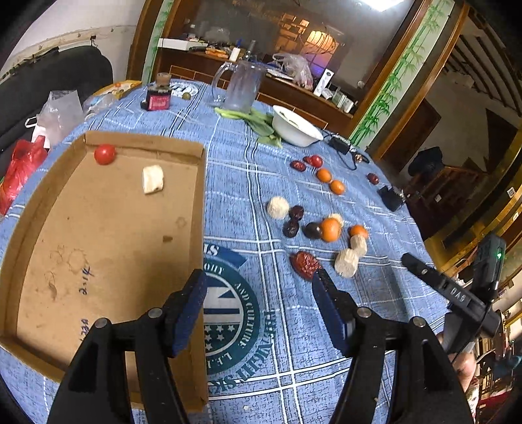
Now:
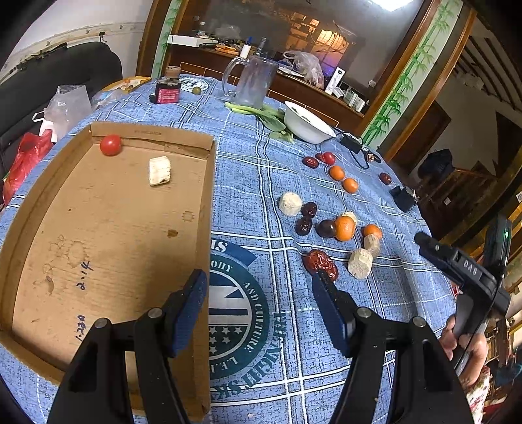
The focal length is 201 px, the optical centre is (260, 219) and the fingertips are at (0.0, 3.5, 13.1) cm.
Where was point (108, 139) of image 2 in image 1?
[102, 148]
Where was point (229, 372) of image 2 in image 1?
[224, 367]
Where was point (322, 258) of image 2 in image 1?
[309, 259]
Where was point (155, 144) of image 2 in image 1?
[148, 152]
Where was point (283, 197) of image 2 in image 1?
[271, 201]
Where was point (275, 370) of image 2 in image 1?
[267, 364]
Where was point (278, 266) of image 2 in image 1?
[267, 267]
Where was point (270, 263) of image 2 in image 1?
[260, 264]
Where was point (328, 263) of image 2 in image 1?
[314, 264]
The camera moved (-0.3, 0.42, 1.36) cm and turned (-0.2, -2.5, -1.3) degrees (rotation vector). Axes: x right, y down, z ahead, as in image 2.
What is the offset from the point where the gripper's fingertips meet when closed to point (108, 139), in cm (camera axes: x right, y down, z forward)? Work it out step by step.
In image 1: (102, 148)
Lens distortion: too large to triangulate
Depth ~ 19.8 cm
Right of the camera ~ -20.6 cm
Down from the camera ~ -11.0 cm
Offset = (right, down, depth) - fingertips = (-20.6, -11.0, 19.8) - (0.0, 3.5, 13.1) = (-20.6, -14.5, 6.7) cm
Is that point where the fingertips would close? no
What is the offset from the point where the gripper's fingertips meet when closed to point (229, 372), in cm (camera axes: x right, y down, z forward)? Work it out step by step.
In image 1: (224, 367)
Lens distortion: too large to triangulate
Depth ~ 12.8 cm
Right of the camera ~ -2.5 cm
Down from the camera ~ 12.5 cm
Offset = (right, down, depth) - fingertips = (-2.5, 12.5, 12.8) - (0.0, 3.5, 13.1) = (-2.5, 9.0, -0.3) cm
Is that point where the fingertips would close? no
